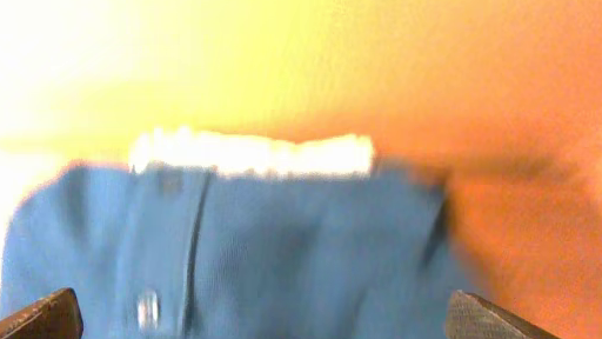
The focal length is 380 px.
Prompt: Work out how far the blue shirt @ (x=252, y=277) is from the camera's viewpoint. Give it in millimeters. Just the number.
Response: 181

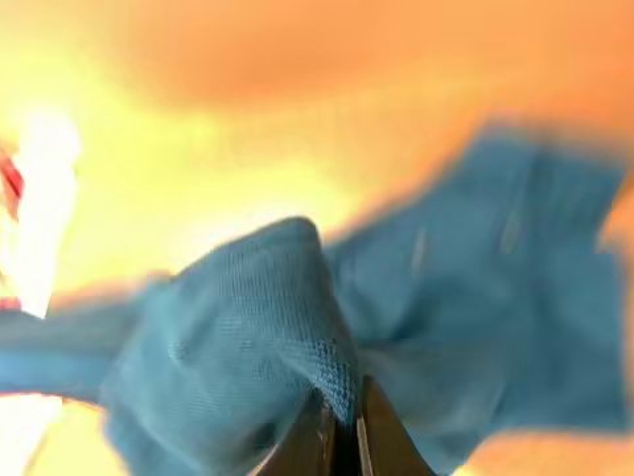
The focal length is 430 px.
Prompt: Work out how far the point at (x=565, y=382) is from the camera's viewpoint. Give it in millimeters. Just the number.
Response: 273

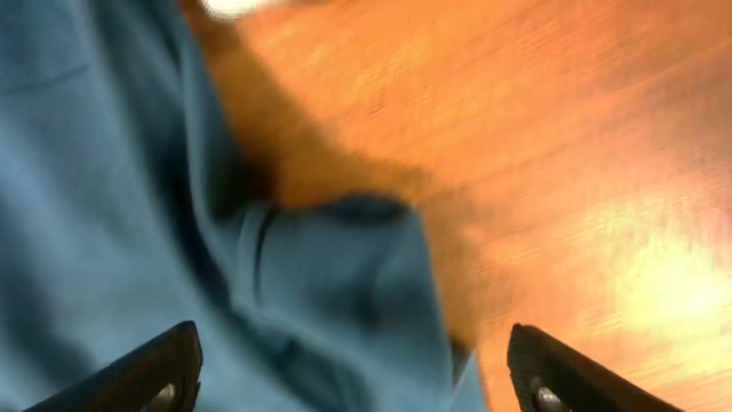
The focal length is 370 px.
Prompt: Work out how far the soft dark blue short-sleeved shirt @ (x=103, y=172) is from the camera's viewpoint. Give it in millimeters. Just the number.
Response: 178

